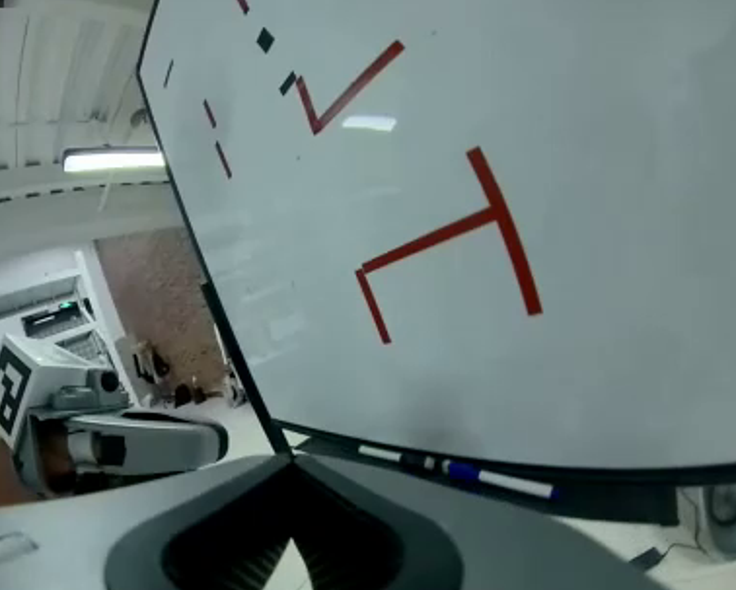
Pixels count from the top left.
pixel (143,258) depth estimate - 427 cm
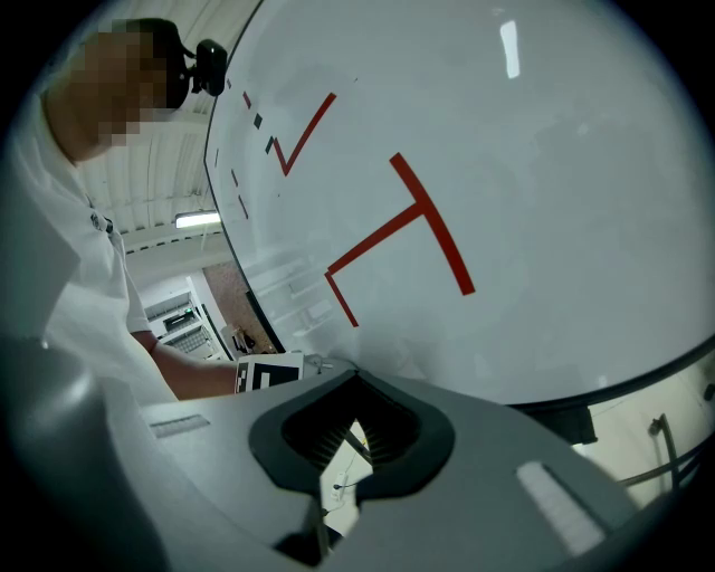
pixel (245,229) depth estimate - 33 cm
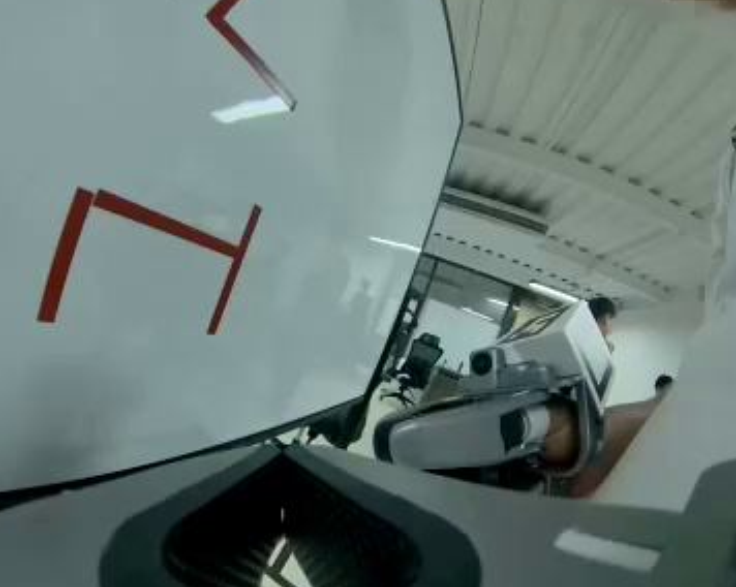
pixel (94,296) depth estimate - 14 cm
